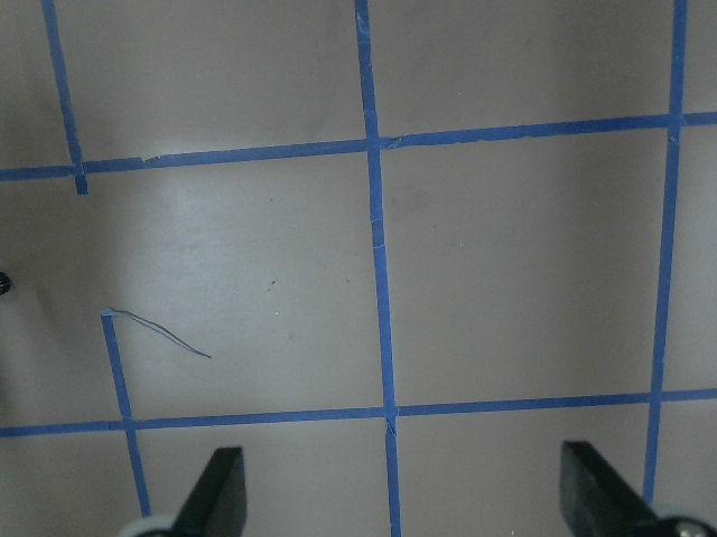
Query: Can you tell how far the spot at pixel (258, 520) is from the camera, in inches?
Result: Estimated at 20.3 in.
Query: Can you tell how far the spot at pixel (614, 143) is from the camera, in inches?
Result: Estimated at 16.4 in.
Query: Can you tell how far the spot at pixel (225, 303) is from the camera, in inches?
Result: Estimated at 18.1 in.
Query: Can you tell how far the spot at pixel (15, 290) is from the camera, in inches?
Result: Estimated at 18.2 in.
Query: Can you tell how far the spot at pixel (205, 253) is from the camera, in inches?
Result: Estimated at 17.7 in.
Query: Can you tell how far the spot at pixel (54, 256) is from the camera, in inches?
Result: Estimated at 17.9 in.
